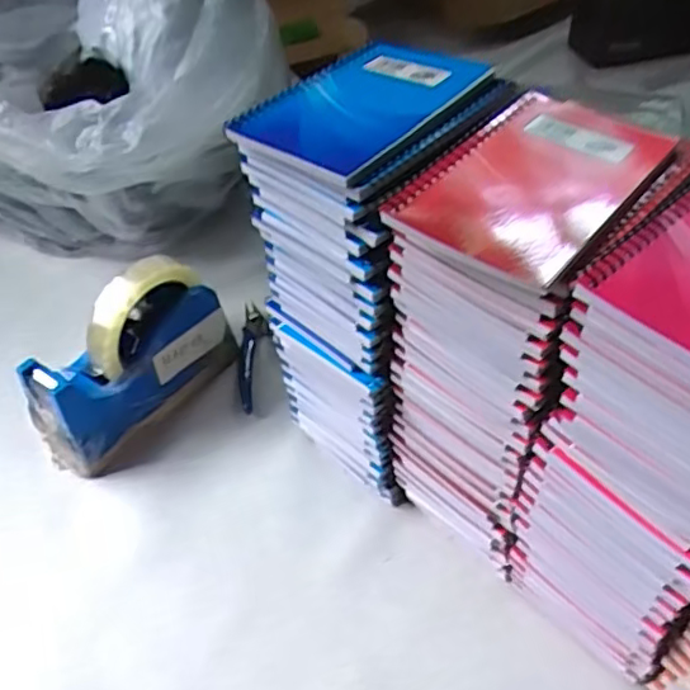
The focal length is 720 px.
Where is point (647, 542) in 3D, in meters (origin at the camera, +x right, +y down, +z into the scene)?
(0.135, 0.088, 0.319)

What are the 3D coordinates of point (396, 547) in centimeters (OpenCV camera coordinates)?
(3.5, 13.8, 48.7)

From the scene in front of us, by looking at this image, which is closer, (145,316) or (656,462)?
(656,462)

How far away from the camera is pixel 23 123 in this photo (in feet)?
1.75

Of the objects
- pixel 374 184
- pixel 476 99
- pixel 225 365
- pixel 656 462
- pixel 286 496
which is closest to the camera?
pixel 656 462

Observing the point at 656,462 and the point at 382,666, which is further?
the point at 382,666

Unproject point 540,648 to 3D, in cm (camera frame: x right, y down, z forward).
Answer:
(11.8, 18.3, 43.1)

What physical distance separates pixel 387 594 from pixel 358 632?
31 mm

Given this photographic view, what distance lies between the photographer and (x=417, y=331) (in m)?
0.37

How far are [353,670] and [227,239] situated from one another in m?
0.43

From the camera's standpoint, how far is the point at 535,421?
0.34 m

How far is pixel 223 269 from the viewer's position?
706 mm

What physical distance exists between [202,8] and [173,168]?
14.2 cm

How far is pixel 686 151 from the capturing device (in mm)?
339

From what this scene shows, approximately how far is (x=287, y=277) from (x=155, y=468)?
197 millimetres

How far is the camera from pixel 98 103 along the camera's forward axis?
0.53 meters

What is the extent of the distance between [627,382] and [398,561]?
0.25 m

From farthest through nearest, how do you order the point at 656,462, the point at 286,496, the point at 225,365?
the point at 225,365, the point at 286,496, the point at 656,462

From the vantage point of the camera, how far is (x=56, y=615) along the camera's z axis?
1.502 ft

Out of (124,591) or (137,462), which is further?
(137,462)

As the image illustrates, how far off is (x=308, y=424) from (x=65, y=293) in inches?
14.08

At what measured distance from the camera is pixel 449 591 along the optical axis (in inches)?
18.08

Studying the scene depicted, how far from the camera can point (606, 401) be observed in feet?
0.97
